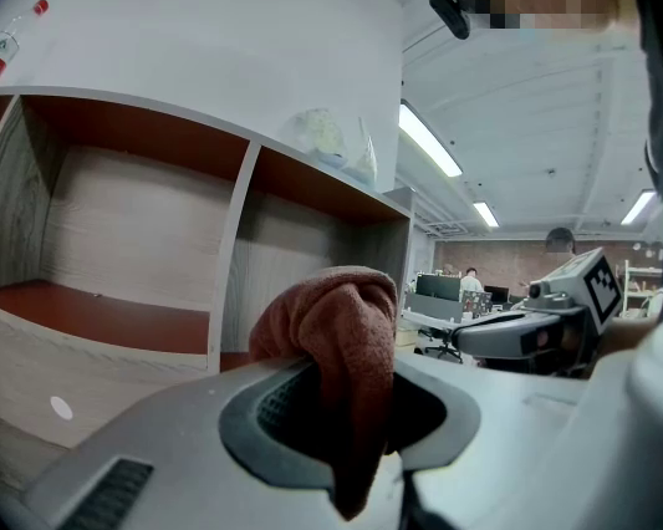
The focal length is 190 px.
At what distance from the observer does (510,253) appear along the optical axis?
307.2 cm

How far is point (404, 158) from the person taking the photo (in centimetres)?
234.9

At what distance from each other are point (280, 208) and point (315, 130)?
5.72 inches

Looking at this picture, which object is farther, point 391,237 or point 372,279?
point 391,237

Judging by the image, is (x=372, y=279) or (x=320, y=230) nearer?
(x=372, y=279)

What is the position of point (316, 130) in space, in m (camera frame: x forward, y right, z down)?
(0.201, -0.020, -0.167)

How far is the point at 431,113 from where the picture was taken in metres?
1.516

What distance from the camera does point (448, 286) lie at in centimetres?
208.1

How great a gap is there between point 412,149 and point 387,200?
8.391 ft

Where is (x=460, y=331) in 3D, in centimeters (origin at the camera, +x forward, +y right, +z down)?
(15.6, 12.6, 6.7)

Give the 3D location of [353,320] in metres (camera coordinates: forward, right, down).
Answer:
(0.090, 0.011, 0.027)

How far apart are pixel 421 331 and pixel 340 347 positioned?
3582 millimetres

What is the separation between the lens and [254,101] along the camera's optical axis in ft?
0.856

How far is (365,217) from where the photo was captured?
1.099ft

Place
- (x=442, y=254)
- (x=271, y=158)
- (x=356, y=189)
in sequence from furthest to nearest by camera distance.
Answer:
(x=442, y=254) > (x=356, y=189) > (x=271, y=158)

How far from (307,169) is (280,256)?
0.161 meters

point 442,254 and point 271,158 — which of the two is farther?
point 442,254

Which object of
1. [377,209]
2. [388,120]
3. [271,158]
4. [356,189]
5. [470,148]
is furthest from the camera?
[470,148]

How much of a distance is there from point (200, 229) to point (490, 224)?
4.487 m

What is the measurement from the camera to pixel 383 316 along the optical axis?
9.5 cm

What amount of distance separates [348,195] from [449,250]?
15.676 feet

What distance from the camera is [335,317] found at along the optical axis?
0.310 ft

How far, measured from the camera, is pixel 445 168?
1.711m
